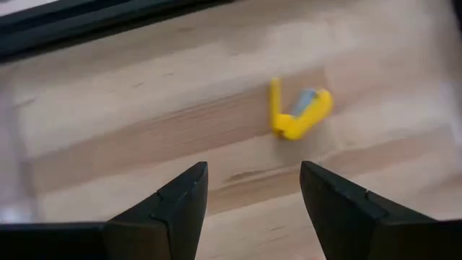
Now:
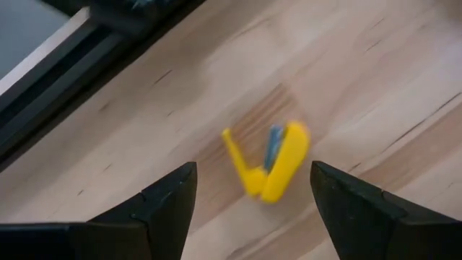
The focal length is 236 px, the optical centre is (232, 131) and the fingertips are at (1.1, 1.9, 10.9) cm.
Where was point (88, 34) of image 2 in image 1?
out of view
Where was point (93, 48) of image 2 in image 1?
out of view
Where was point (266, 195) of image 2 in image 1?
[288, 133]
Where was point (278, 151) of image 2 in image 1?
[307, 105]
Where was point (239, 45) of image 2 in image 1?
[303, 27]
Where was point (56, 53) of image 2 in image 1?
out of view
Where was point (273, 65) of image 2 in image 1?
[322, 51]
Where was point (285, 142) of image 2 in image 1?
[314, 101]
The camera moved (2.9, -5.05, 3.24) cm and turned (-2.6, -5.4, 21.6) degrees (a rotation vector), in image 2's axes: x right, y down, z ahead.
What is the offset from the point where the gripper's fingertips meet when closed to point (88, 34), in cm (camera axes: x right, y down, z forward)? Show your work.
Same point in image 1: out of view, so can't triangulate
Depth by eye ≈ 11.3 cm
Right of the camera = (x − centre x) × depth / focal length = (88 − 232) × 11.3 / 236 = -6.9 cm
Down from the camera = (y − centre y) × depth / focal length = (34 − 131) × 11.3 / 236 = -4.6 cm
Offset = (right, down, depth) − fingertips = (-6.9, -4.6, 11.3) − (1.1, 1.9, 10.9) = (-8.0, -6.5, 0.4) cm
Between the fingers? no
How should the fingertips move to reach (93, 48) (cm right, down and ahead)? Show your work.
Same point in image 1: out of view, so can't triangulate
Depth by eye ≈ 11.5 cm
Right of the camera = (x − centre x) × depth / focal length = (93 − 232) × 11.5 / 236 = -6.8 cm
Down from the camera = (y − centre y) × depth / focal length = (48 − 131) × 11.5 / 236 = -4.0 cm
Offset = (right, down, depth) − fingertips = (-6.8, -4.0, 11.5) − (1.1, 1.9, 10.9) = (-7.9, -5.9, 0.6) cm
Between the fingers? no
